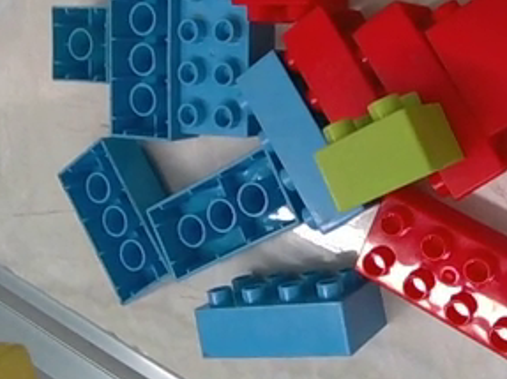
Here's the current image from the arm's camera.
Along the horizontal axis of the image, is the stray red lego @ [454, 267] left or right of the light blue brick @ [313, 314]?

right

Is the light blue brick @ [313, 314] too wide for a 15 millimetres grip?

yes

